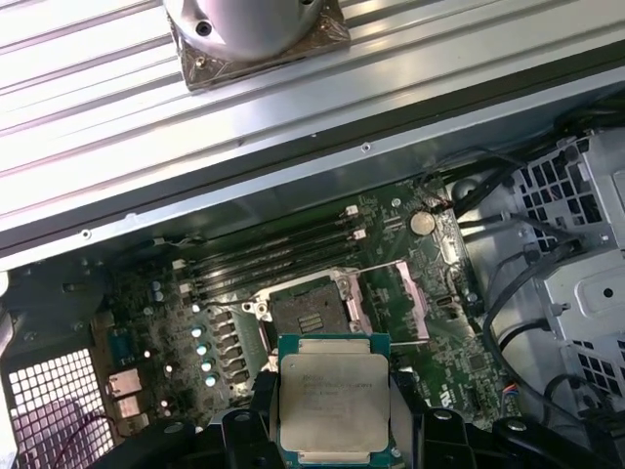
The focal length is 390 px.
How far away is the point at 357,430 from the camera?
0.503 feet

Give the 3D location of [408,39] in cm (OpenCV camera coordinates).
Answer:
(9.1, -18.5, 35.7)

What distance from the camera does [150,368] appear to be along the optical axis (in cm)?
31.7

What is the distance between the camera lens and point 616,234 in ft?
0.799

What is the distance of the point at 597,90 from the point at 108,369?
365 mm

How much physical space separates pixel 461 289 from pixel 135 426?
0.931ft

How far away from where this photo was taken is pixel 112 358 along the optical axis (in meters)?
0.309

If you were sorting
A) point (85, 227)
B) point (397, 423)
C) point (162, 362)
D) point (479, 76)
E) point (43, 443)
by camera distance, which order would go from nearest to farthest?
point (397, 423) → point (85, 227) → point (43, 443) → point (162, 362) → point (479, 76)

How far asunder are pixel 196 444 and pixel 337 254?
232mm

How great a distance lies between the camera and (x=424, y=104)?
183 millimetres

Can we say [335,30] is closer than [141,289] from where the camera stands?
No

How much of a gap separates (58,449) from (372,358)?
0.210 m

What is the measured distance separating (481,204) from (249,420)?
0.991ft

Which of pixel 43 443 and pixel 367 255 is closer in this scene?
pixel 43 443

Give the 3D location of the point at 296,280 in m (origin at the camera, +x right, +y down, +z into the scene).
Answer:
(-0.011, 0.035, 0.324)

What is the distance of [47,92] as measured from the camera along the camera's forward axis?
354mm

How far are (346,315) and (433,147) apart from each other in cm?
15.6

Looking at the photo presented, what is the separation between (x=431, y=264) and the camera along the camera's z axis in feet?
1.064

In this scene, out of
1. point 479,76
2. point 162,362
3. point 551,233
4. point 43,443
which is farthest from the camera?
point 479,76

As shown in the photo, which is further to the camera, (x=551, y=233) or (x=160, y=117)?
(x=160, y=117)

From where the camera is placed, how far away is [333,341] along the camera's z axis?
0.163m

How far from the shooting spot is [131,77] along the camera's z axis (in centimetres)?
35.9

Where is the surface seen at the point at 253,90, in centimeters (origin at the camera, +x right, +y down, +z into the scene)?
(-5.2, -13.7, 35.8)
